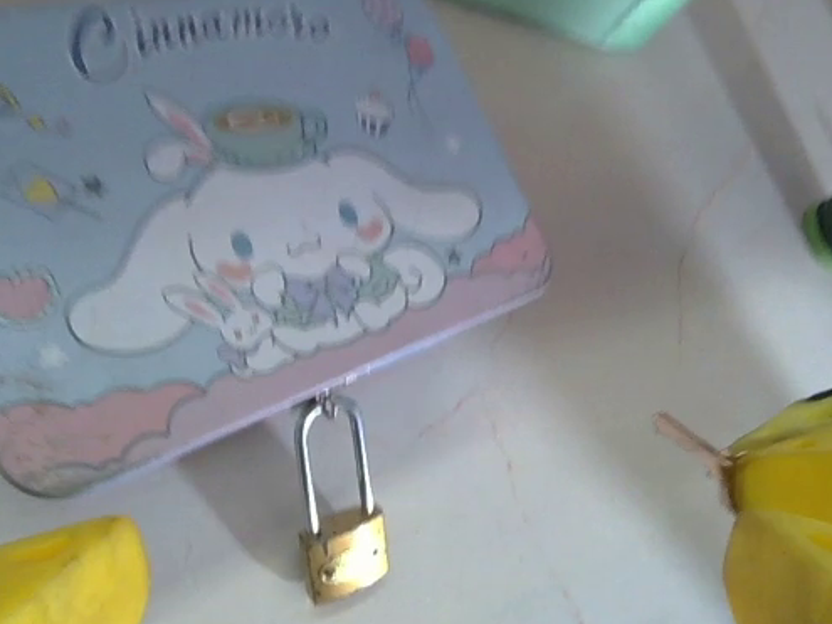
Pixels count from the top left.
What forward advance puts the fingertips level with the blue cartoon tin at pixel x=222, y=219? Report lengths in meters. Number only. 0.108
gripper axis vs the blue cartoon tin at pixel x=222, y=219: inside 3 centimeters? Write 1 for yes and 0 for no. 0
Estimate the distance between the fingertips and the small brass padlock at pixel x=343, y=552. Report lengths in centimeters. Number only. 14.4
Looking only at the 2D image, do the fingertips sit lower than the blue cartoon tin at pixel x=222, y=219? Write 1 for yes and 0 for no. 1
